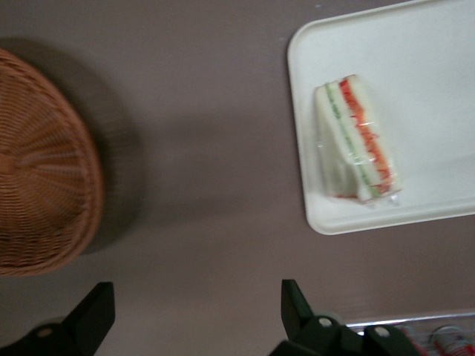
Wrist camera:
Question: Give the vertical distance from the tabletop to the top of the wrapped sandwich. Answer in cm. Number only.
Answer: 9.0

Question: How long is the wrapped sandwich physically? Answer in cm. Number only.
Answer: 14.1

